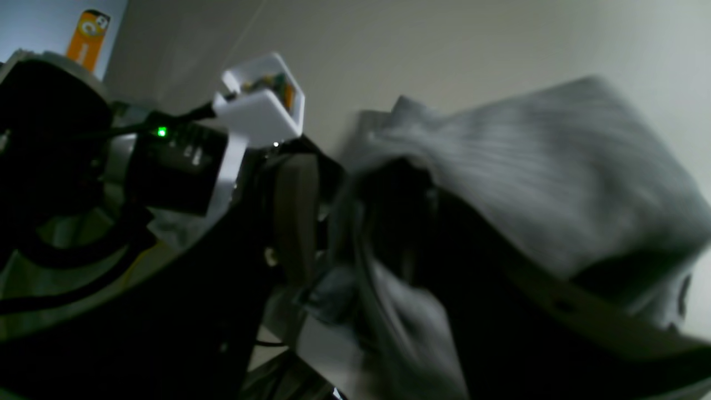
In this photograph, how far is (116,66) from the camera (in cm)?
35.7

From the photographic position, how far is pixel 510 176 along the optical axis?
0.196m

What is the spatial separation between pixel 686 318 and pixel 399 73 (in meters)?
0.268

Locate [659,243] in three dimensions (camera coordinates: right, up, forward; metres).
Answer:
(0.173, -0.025, 0.171)

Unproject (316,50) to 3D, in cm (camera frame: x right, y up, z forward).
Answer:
(-3.9, 14.5, 29.5)

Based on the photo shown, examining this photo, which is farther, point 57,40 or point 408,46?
point 57,40

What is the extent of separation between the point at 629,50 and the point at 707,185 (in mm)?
115

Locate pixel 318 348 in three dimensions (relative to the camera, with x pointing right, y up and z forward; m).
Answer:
(-0.030, -0.118, 0.243)

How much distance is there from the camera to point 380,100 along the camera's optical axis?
27.1 centimetres

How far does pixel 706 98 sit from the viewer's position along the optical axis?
21.8 centimetres

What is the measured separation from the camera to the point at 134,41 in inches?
14.01

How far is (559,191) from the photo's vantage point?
19.0 cm

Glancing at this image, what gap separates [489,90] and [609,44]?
0.098m

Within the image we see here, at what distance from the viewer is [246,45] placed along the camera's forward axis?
316mm

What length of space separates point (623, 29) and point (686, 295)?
0.203 m

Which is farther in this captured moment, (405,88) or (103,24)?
(103,24)

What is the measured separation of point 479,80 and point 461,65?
0.021 m

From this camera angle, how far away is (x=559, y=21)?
0.822 ft

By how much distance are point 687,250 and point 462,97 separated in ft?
0.573

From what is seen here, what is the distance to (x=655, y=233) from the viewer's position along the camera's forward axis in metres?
0.172

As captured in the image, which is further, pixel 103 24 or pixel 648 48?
pixel 103 24
